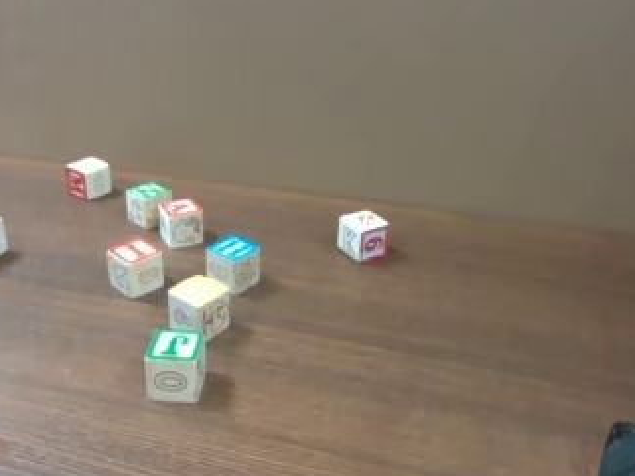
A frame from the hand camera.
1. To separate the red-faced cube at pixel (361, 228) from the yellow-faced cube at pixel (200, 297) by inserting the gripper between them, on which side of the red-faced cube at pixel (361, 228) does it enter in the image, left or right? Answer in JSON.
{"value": "left"}
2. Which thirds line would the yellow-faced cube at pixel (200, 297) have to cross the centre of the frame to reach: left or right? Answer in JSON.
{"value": "right"}
